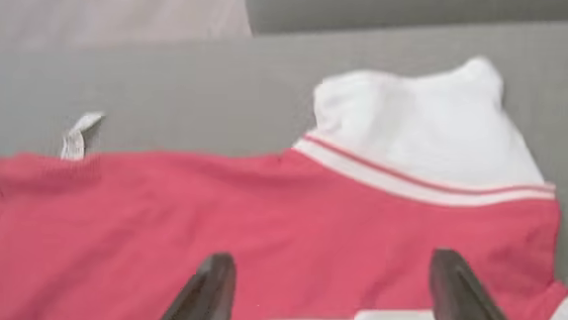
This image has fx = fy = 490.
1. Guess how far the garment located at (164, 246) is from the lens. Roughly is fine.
roughly 33 centimeters
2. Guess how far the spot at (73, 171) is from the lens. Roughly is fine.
roughly 40 centimeters
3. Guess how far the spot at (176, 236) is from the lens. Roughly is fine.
roughly 33 centimeters
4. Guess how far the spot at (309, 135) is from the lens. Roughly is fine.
roughly 33 centimeters
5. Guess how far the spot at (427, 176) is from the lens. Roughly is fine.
roughly 29 centimeters
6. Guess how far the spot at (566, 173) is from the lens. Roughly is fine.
roughly 27 centimeters
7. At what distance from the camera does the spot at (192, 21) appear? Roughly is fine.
roughly 120 centimeters
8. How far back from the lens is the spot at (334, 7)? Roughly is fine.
roughly 57 centimeters
